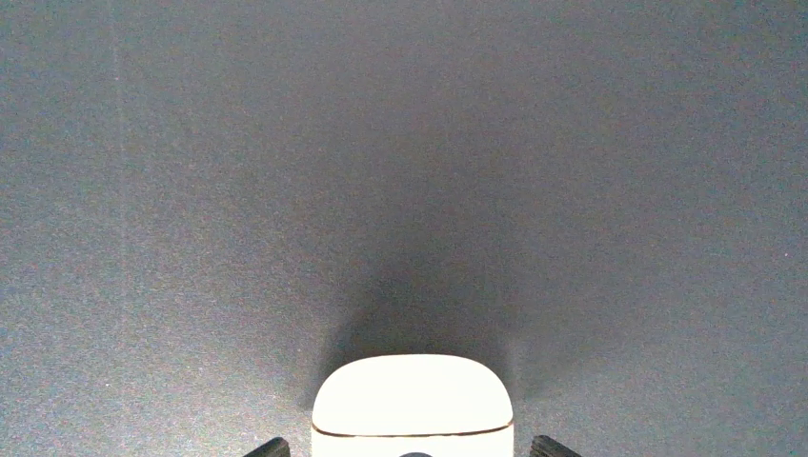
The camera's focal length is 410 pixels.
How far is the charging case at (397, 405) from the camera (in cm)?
10.8
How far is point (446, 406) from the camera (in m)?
0.103
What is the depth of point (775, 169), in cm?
13.0
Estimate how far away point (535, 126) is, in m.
0.128
